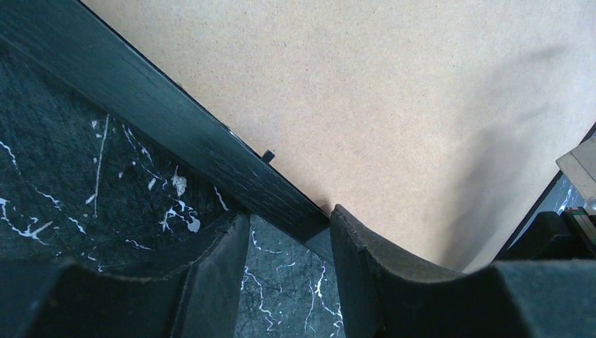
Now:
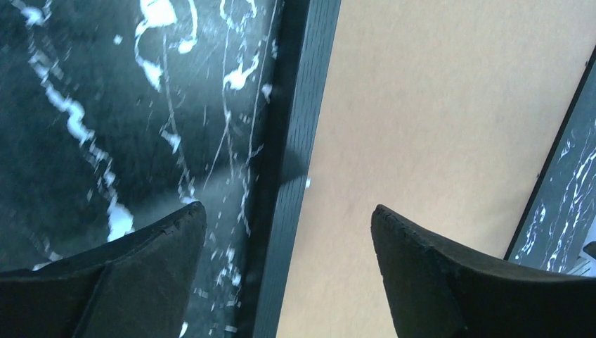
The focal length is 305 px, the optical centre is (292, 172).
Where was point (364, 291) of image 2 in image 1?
hidden
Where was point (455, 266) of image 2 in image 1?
on the gripper
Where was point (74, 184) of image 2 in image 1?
out of view
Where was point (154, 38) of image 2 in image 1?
out of view
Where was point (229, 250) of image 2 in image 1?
[177, 177]
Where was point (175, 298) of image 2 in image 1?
on the gripper
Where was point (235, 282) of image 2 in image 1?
[191, 228]
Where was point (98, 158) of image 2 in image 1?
out of view
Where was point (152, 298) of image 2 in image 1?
on the gripper
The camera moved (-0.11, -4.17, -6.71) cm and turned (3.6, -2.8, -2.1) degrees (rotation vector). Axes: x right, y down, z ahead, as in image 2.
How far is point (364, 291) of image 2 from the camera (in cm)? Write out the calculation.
Match in image 1: hidden, so can't triangulate
Depth by eye ≈ 25.2 cm
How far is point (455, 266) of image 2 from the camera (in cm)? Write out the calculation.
Match in image 1: it moves with the camera, so can't triangulate
Depth by eye ≈ 7.4 cm
